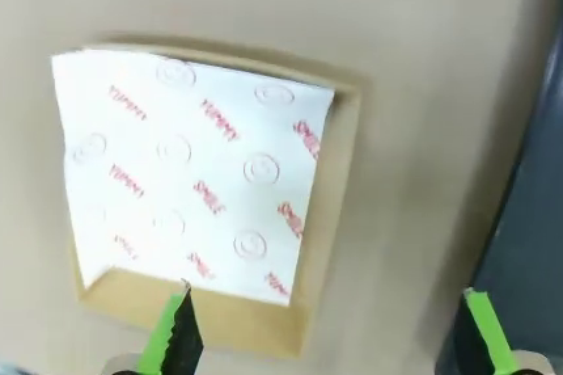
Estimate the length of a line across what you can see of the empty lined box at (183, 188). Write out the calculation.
Real span ≈ 14.1 cm
Endpoints: (63, 168), (340, 215)
Apparent span = √((340 - 63)² + (215 - 168)²) = 281 px
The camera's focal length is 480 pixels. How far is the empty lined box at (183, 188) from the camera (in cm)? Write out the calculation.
Distance from the camera = focal length × real span / apparent span = 480 × 14.1 / 281 = 24.1 cm
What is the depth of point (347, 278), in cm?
25.7
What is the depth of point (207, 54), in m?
0.22
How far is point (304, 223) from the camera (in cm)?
24.6
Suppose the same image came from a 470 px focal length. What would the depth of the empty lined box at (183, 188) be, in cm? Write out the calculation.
Distance from the camera = focal length × real span / apparent span = 470 × 14.1 / 281 = 23.6 cm
